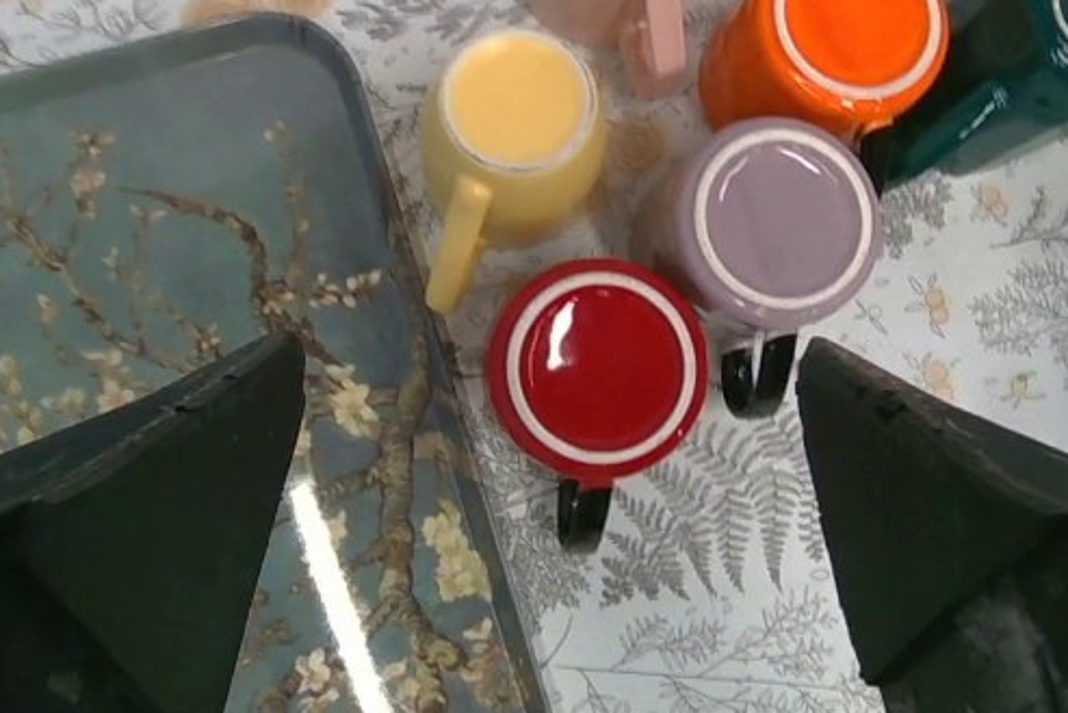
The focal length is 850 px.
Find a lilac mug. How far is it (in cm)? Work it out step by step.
Position in the image: (761, 226)
Opposite edges: (696, 303), (875, 189)
Apparent size = √((875 - 696)² + (303 - 189)²) = 212 px
True size ≈ 8.2 cm
Distance = focal length · true size / apparent size = 850 · 8.2 / 212 = 32.9 cm
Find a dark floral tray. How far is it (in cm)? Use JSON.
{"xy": [87, 226], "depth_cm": 37.7}
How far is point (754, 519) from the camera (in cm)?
38.9
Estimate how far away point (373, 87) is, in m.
0.404
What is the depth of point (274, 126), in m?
0.392
